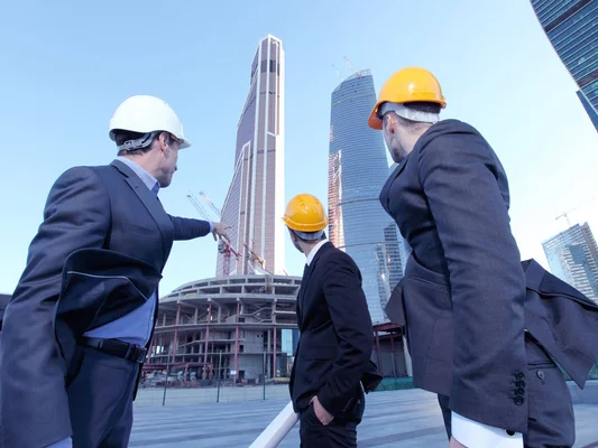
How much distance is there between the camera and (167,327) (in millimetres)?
46552

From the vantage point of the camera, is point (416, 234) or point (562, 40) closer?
point (416, 234)

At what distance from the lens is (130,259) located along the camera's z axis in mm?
1274

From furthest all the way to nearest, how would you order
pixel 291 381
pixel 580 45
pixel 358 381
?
1. pixel 580 45
2. pixel 291 381
3. pixel 358 381

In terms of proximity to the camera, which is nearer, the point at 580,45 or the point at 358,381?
the point at 358,381

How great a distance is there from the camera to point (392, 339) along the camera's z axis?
40023 mm

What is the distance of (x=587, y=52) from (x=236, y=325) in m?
80.2

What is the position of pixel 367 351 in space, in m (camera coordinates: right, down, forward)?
(0.45, 0.82, 1.96)

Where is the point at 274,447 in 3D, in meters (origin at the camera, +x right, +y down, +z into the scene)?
(-0.14, 1.29, 1.75)

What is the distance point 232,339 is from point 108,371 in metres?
48.8

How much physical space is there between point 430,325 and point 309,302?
4.04 ft

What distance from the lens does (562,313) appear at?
104 centimetres

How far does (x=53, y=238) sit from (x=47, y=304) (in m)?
0.26

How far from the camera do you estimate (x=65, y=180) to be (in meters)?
1.30

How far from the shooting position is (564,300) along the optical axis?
1062 mm

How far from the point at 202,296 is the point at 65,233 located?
46.9 metres

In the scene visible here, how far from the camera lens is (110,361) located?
1209 millimetres

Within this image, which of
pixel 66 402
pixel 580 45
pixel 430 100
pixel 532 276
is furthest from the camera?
pixel 580 45

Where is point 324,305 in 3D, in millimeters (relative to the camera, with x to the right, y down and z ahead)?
(192, 595, 2218)

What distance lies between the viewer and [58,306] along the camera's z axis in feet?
3.30

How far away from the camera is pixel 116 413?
1.20 metres

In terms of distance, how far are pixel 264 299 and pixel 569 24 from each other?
260 feet

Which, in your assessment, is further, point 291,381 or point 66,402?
point 291,381
